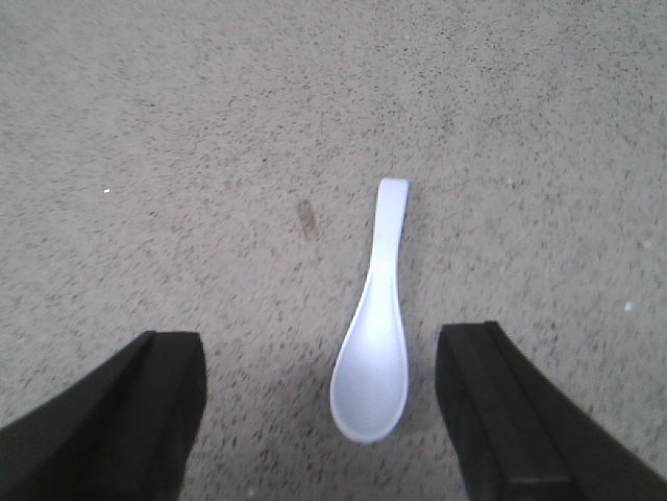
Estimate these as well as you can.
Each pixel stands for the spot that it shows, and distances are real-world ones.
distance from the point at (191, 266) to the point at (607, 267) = 238 mm
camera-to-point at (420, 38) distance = 387 mm
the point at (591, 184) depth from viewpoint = 307 mm
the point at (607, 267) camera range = 282 mm
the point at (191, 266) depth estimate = 317 mm
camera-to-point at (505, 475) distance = 70 mm
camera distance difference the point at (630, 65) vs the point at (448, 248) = 47 mm
